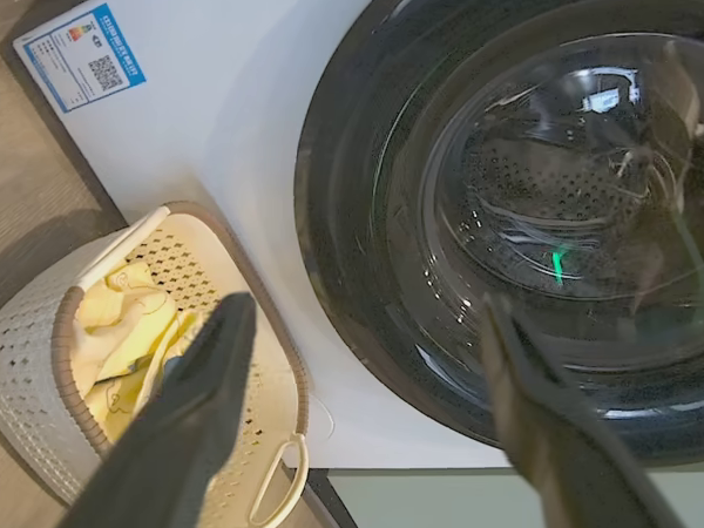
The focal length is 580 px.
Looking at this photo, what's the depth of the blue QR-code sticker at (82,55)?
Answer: The blue QR-code sticker at (82,55) sits about 0.506 m away.
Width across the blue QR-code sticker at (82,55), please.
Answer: I'd estimate 0.070 m.
